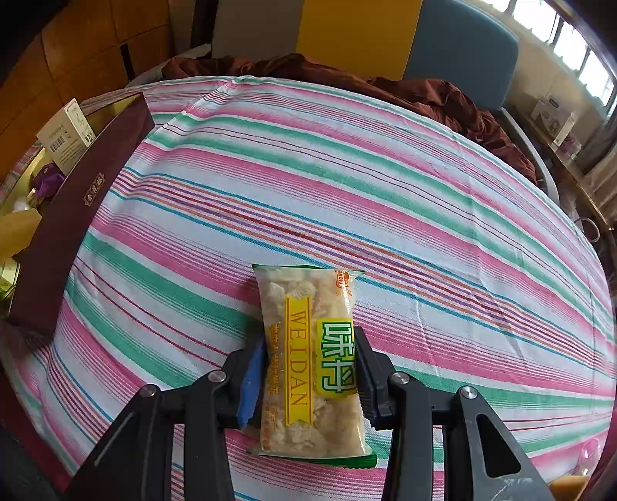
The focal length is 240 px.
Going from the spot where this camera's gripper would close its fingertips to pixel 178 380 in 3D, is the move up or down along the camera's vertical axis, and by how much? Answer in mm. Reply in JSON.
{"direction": "down", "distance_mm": 25}

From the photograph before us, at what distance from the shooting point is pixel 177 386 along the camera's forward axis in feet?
0.348

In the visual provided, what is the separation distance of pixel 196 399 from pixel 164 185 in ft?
0.570

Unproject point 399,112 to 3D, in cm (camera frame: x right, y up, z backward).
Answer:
(12.7, 21.6, -25.5)

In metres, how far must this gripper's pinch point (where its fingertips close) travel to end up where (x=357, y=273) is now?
0.049

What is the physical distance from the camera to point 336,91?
0.263 metres

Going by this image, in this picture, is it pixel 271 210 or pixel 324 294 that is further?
pixel 271 210

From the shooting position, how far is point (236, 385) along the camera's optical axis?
74 millimetres

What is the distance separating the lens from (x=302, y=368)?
96mm

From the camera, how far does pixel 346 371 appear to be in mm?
96

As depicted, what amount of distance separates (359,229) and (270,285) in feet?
0.266

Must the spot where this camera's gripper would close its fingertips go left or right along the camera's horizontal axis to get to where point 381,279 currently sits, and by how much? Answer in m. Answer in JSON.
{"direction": "right", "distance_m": 0.047}

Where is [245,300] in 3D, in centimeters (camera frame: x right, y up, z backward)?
(-3.5, -1.7, -13.2)

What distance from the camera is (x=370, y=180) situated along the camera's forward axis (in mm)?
186

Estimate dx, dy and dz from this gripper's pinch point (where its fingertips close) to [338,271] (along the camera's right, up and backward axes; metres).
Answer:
(0.015, 0.036, 0.011)

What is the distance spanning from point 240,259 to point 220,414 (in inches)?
3.85

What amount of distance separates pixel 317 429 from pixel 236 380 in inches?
1.66

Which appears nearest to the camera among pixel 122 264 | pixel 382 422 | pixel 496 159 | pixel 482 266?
pixel 382 422

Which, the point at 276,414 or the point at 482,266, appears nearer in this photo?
the point at 276,414

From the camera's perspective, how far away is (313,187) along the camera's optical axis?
175 mm

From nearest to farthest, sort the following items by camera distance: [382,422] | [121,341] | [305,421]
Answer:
[382,422] → [305,421] → [121,341]

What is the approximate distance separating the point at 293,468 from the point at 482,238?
231 millimetres

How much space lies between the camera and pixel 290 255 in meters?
0.148

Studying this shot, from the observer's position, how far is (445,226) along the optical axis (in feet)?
0.574

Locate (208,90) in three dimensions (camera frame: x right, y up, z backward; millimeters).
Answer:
(-147, 268, -255)

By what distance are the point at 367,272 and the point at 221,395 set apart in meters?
0.112

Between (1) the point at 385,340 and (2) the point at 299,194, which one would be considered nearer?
(1) the point at 385,340
